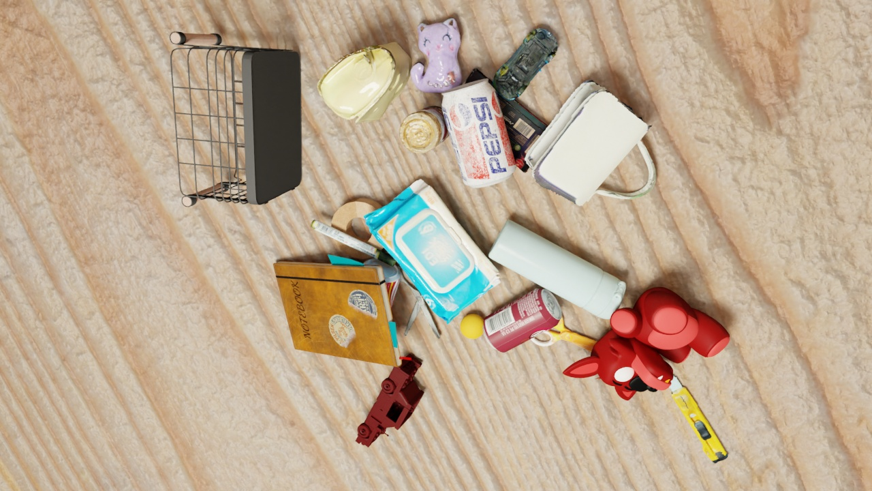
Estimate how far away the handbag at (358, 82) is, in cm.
87.5
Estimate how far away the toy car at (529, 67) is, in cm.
86.9
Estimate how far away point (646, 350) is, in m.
0.856
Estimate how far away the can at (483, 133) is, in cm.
87.1
